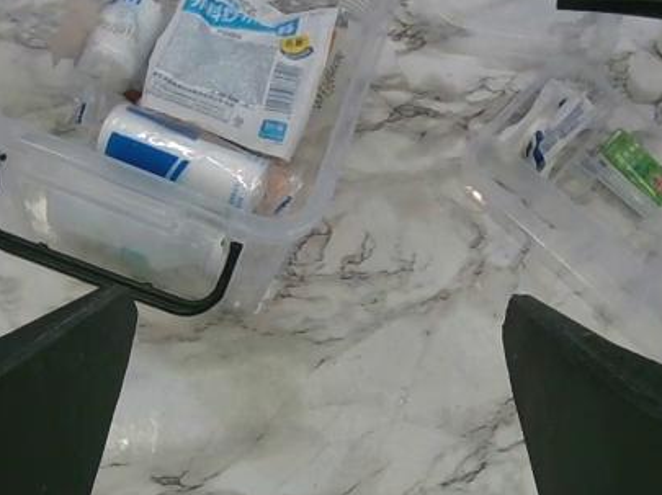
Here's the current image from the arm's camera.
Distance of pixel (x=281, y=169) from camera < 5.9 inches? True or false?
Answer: False.
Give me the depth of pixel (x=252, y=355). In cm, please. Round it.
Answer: 35 centimeters.
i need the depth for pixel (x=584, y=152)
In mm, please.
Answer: 474 millimeters.
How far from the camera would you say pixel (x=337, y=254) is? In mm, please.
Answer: 389 millimeters.
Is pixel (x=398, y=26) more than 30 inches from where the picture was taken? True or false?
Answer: False.
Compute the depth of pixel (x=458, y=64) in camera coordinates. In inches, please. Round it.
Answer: 19 inches.
